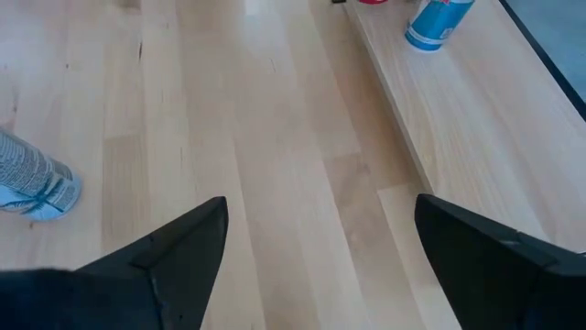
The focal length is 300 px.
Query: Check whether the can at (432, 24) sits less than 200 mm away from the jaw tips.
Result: no
